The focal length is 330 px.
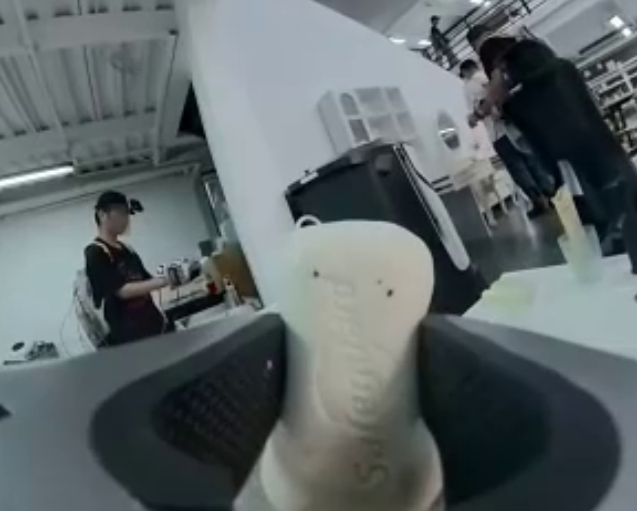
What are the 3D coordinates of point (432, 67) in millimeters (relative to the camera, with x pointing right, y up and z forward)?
(1511, 2427, 3734)

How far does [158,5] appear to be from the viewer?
179.0cm

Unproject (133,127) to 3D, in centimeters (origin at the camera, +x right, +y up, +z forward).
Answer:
(-207.1, 129.2, 326.5)

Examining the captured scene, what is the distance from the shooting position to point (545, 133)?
1078 mm

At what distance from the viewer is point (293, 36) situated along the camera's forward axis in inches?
110.90

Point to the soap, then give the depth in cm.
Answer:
[348,355], 9.9 cm

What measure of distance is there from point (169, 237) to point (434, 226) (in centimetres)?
359.1

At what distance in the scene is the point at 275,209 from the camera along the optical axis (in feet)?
5.55

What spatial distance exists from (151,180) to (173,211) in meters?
0.51

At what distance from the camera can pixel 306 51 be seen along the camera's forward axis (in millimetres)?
2865

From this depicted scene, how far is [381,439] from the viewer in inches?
3.87

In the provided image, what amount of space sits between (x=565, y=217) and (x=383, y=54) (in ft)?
11.97

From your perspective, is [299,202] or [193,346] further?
[299,202]

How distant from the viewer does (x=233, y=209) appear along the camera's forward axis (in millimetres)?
1727

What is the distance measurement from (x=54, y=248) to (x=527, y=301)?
15.922 ft

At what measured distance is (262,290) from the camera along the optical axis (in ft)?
5.69

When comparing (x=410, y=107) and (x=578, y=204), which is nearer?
(x=578, y=204)

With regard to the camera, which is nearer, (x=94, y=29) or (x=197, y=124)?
(x=94, y=29)
